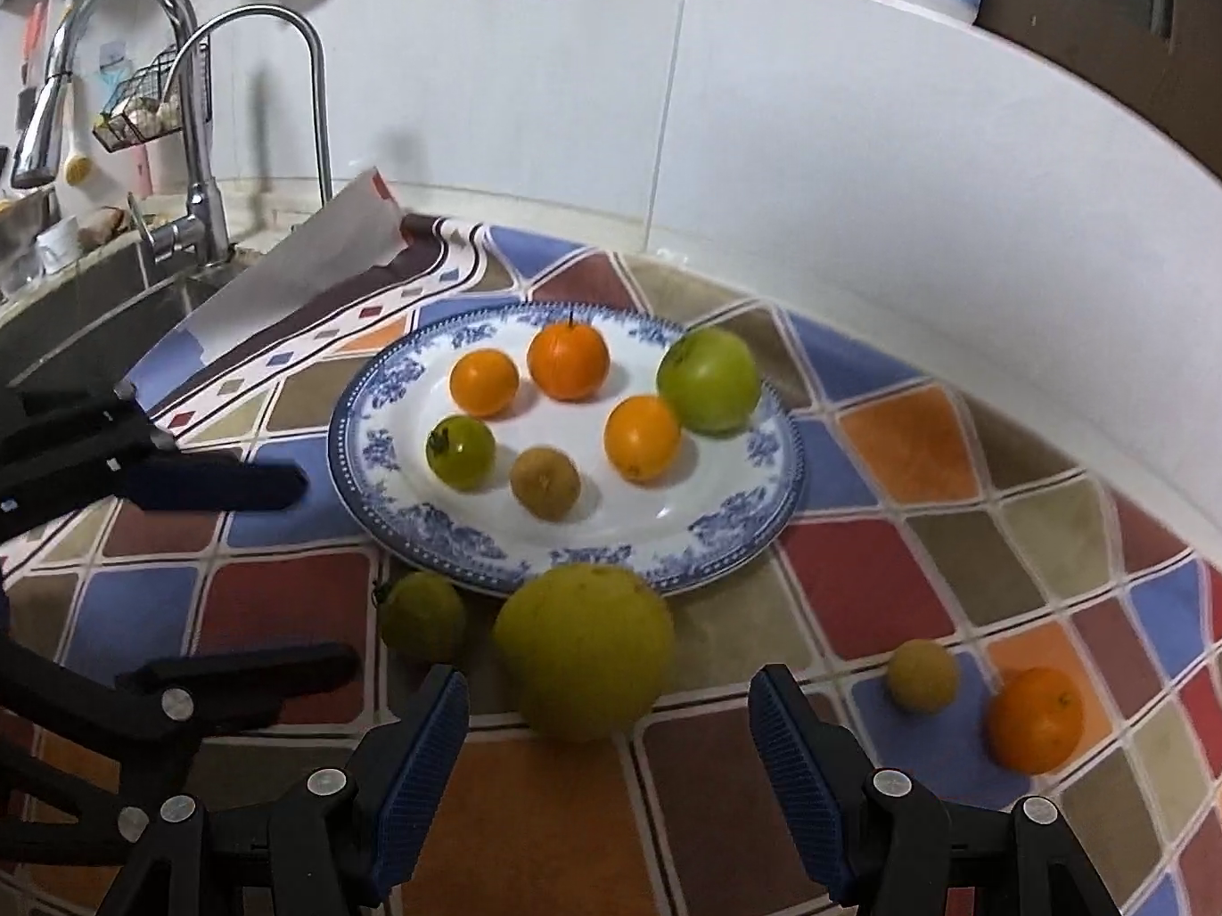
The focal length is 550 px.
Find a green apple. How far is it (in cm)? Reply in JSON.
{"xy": [709, 380], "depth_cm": 23.5}
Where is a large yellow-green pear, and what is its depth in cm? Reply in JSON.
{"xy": [586, 650], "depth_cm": 13.2}
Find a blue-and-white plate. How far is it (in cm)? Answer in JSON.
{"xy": [735, 527], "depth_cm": 20.7}
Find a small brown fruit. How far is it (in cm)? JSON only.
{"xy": [922, 676], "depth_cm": 16.0}
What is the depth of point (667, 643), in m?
0.14
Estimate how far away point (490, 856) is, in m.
0.13
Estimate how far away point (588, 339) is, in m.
0.25
